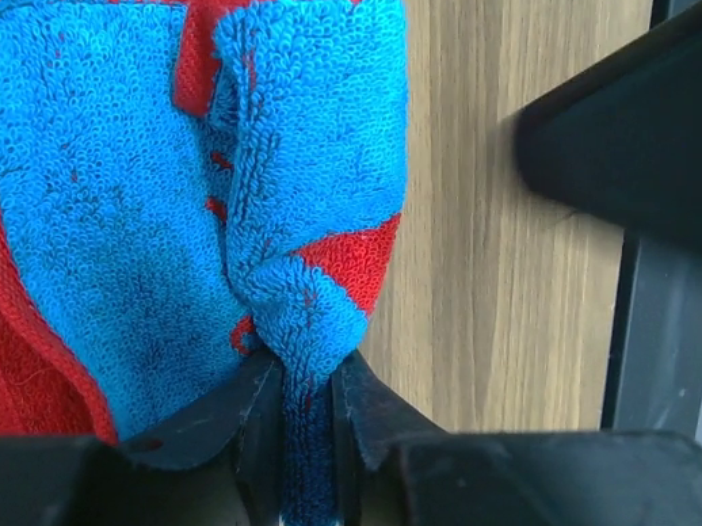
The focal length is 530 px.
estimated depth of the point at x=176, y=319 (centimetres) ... 12
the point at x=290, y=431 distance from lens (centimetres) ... 12
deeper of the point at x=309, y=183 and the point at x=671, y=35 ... point at x=309, y=183
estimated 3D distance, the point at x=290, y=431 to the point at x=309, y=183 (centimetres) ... 6
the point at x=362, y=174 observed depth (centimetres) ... 11
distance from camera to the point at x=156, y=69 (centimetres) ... 11
